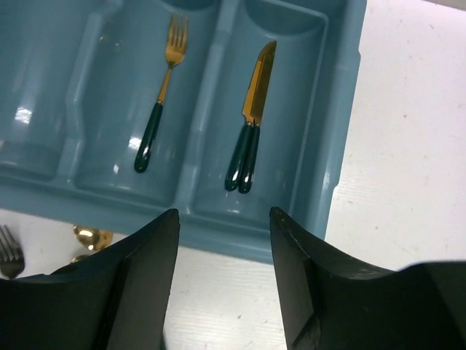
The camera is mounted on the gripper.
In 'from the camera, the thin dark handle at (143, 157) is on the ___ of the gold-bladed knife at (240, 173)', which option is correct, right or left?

Left.

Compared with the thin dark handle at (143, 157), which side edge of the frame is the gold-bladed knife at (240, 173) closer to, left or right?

Right.

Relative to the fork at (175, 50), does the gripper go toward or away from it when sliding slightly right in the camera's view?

Away from.

